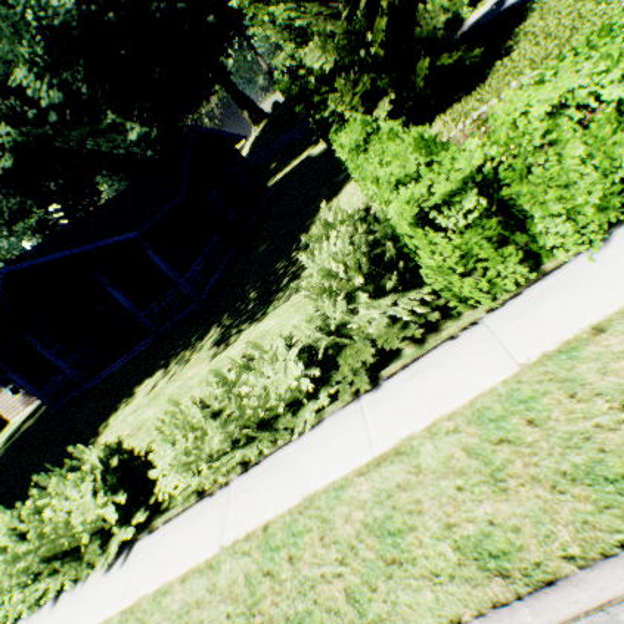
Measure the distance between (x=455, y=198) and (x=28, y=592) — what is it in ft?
28.2

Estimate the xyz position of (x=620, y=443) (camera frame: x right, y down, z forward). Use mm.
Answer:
(2227, 956, 3496)

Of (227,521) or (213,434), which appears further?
(213,434)

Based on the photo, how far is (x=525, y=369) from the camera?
15.2 ft

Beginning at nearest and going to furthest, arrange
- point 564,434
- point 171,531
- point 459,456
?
point 564,434 < point 459,456 < point 171,531

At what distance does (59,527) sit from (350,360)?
5.09 metres

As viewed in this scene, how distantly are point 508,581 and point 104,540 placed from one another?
6572mm

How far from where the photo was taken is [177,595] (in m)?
5.46

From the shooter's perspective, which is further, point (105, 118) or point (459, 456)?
point (105, 118)

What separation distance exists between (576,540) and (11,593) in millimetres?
9018

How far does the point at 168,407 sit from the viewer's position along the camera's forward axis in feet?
37.0

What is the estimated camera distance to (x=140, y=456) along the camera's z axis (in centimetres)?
800

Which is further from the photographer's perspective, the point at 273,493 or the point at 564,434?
the point at 273,493

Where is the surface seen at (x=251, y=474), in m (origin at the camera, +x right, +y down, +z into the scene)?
(-0.84, 2.23, 6.42)

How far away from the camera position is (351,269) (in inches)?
254

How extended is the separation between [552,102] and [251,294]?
10.6 meters

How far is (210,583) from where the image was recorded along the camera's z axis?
5.25 m

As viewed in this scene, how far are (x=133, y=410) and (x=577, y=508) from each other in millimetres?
12108

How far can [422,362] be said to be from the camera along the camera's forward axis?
5824 mm

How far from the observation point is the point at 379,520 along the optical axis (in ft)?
14.4

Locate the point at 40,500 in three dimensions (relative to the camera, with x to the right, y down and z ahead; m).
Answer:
(-4.75, 3.31, 8.06)

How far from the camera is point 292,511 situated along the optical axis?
5.27m

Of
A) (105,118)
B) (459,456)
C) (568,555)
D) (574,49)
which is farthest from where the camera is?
(105,118)
